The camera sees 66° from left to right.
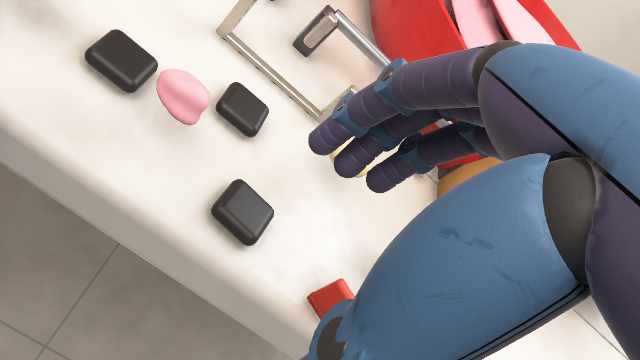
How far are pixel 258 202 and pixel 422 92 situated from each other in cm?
25.9

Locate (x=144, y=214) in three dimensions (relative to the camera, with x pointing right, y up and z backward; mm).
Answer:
(-126, -25, -351)

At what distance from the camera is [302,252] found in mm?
428

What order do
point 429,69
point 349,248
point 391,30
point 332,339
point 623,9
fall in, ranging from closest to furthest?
point 332,339 → point 429,69 → point 349,248 → point 391,30 → point 623,9

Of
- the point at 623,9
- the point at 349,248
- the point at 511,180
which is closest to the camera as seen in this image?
the point at 511,180

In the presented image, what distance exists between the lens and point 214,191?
396mm

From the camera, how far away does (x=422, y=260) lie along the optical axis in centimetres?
9.0

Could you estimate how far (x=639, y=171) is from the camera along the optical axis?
7.2cm

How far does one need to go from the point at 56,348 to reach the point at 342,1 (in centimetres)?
83.6

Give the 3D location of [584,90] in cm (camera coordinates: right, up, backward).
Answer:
(4.9, 1.7, -9.1)

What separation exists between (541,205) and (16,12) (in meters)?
0.394

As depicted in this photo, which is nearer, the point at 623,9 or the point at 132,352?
the point at 132,352

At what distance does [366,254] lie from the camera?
48.5cm

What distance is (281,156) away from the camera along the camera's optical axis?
1.544 feet

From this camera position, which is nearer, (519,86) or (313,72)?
(519,86)

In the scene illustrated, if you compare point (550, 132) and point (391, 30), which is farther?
point (391, 30)

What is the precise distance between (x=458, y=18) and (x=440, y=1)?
154mm

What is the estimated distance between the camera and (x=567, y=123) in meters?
0.089

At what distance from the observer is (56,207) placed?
1.079 m

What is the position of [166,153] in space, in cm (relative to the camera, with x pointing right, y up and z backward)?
(-12.0, 2.1, -38.2)

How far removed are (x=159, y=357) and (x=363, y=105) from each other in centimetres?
104.0

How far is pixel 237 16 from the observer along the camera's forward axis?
1.560 ft

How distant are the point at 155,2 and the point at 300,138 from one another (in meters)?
0.188
